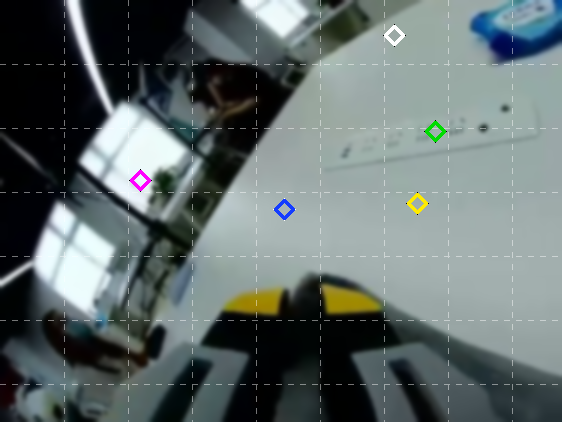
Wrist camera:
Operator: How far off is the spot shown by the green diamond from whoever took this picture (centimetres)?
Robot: 22.1
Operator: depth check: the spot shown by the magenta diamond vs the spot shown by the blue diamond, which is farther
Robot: spot shown by the magenta diamond
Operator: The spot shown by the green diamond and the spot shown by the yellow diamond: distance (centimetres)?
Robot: 9.2
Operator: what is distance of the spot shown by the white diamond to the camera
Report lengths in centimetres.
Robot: 44.4
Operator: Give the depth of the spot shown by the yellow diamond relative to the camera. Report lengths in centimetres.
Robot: 20.1
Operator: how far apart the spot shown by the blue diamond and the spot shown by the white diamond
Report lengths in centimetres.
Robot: 49.3
